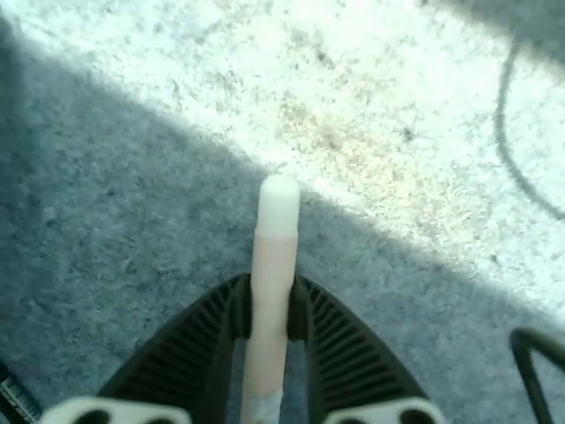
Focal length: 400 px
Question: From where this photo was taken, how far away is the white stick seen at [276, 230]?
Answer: ~120 mm

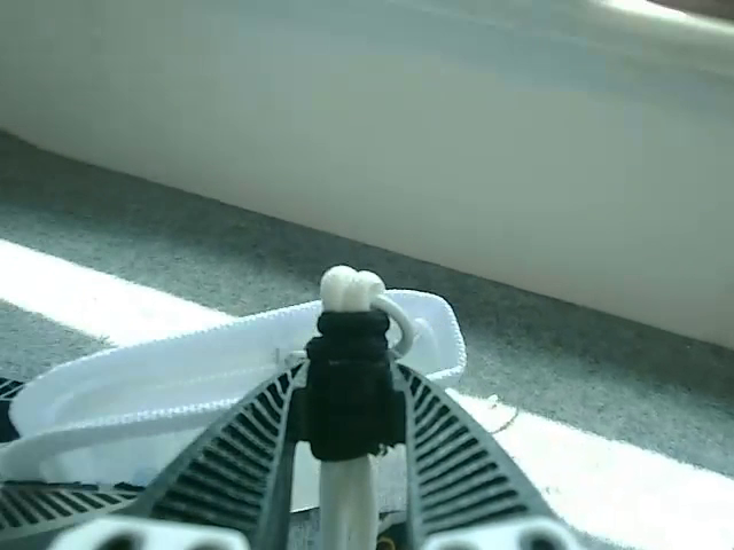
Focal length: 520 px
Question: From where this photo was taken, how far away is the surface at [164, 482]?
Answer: ~82 mm

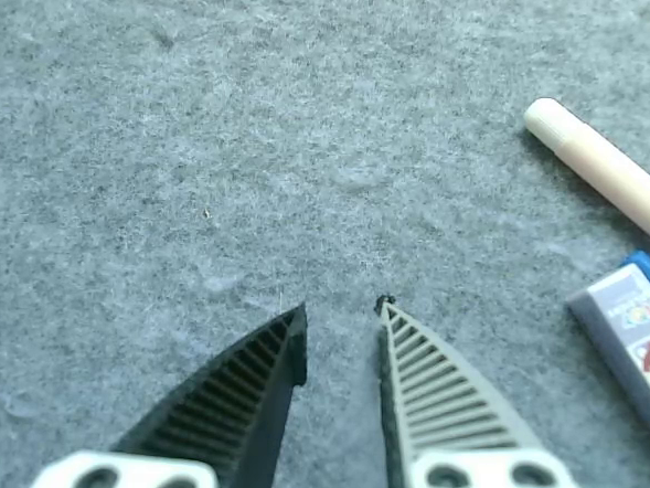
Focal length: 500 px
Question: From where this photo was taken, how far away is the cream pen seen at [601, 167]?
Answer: ~148 mm

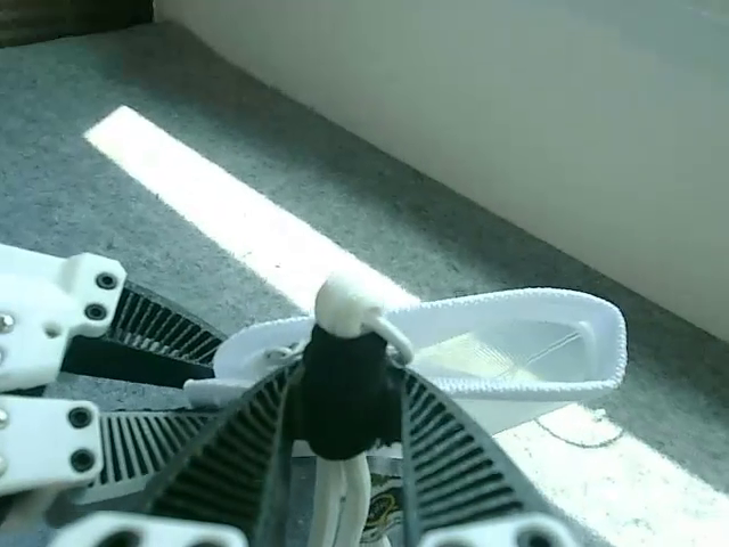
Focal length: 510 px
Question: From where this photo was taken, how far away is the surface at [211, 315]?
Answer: ~383 mm

